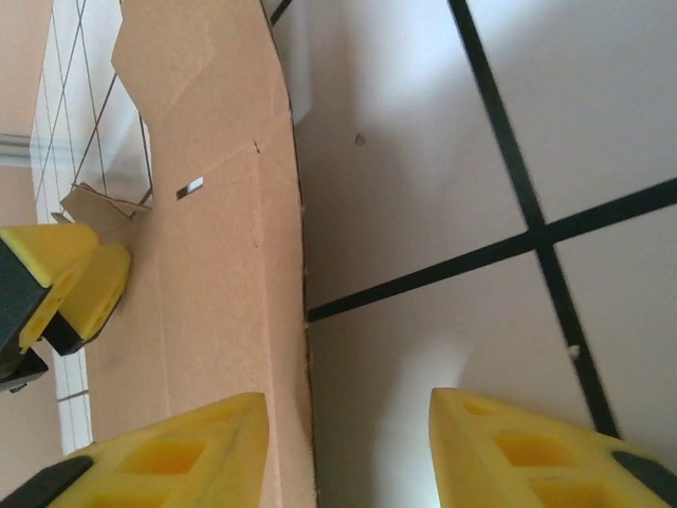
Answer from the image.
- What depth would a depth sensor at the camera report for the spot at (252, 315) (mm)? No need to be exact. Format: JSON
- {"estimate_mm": 160}
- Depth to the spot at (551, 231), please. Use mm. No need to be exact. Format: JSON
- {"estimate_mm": 79}
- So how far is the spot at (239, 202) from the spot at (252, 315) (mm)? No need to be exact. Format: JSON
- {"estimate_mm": 44}
